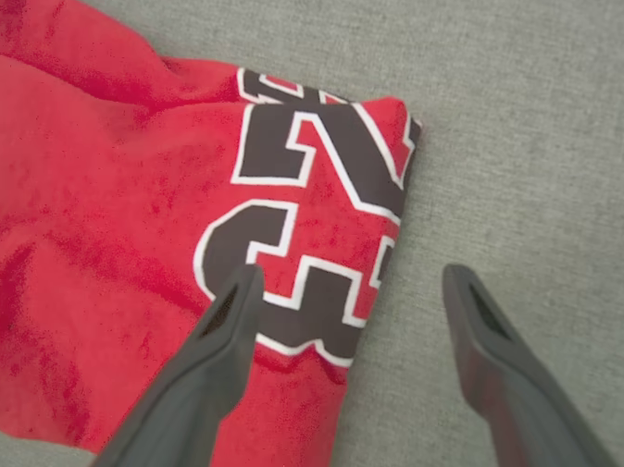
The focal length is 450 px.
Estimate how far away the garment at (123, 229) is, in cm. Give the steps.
True size ≈ 15.7 cm
Endpoints: (54, 441), (179, 59)
Size in the image = √((179 − 54)² + (441 − 59)²) = 402 px
Depth = focal length × true size ÷ size in the image = 450 × 15.7 ÷ 402 = 17.6 cm
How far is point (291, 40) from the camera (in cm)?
19.0
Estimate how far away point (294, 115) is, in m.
0.15
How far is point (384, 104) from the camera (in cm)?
15.3
